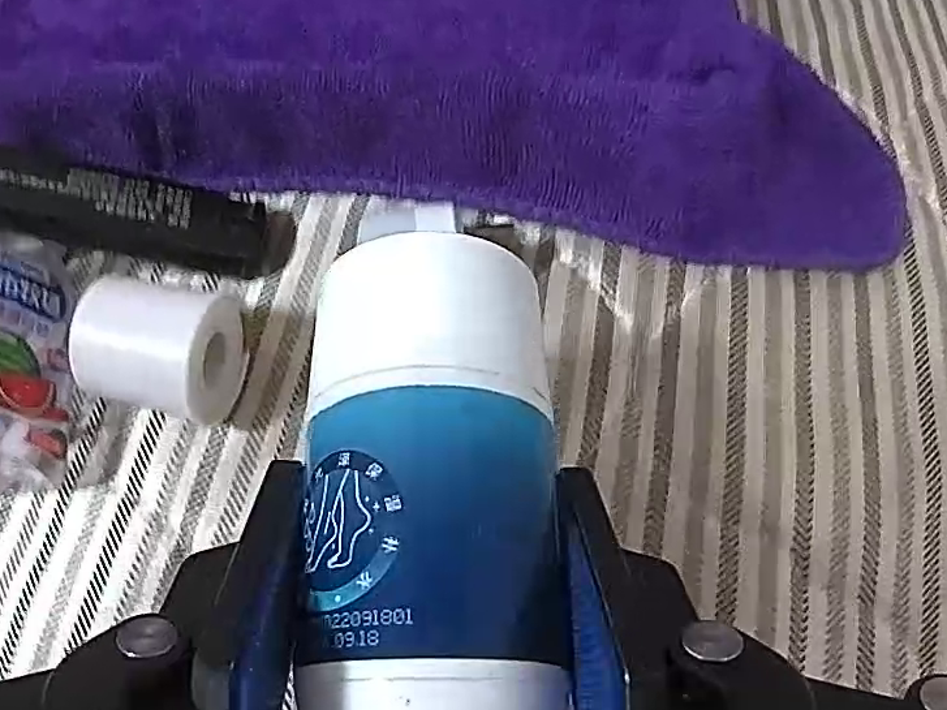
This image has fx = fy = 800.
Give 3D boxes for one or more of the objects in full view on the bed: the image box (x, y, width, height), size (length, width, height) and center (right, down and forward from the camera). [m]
- white cylindrical roll: [69, 277, 178, 148], [0.034, 0.024, 0.027], [-0.066, 0.003, 0.163] m

